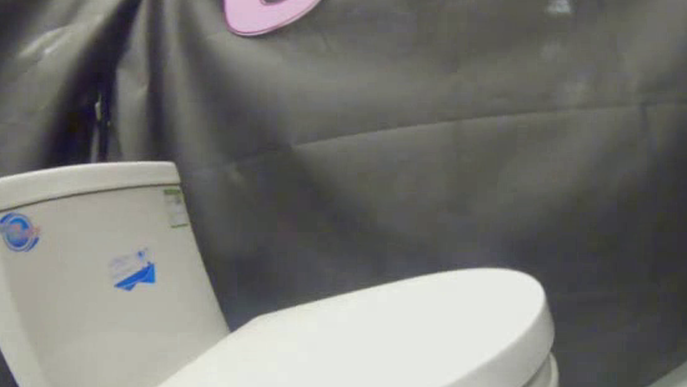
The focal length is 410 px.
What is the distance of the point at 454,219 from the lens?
71.6 centimetres

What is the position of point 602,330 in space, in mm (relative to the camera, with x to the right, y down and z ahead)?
(490, 294, 627)

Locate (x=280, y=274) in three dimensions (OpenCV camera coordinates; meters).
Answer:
(-0.138, 0.185, 0.848)

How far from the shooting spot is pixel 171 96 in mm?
929

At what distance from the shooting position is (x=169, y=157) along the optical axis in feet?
3.01

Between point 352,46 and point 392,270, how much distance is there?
521mm

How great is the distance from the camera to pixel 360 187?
0.78 meters

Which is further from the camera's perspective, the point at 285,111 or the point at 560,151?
the point at 285,111

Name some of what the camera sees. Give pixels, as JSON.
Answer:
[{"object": "tank", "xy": [78, 300]}]

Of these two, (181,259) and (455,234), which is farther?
(455,234)

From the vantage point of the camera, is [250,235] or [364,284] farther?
[250,235]

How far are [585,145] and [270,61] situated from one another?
0.67 meters

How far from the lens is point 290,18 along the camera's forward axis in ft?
2.79

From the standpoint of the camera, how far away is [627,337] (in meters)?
0.61

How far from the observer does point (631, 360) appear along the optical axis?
2.003 feet

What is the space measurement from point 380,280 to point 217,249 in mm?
385

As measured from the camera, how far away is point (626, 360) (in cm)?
61.2

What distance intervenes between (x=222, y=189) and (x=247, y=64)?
1.047ft
